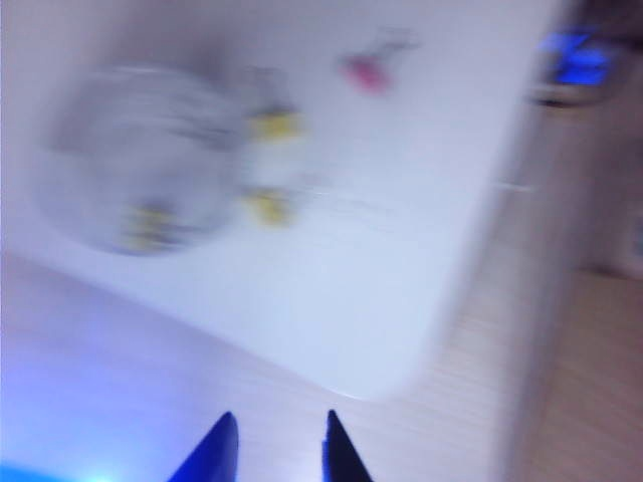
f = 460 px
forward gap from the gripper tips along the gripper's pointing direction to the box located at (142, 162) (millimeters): 207
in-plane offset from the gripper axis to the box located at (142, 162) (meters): left: 0.112, then down: 0.027
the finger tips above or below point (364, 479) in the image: above
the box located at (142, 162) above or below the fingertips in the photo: above
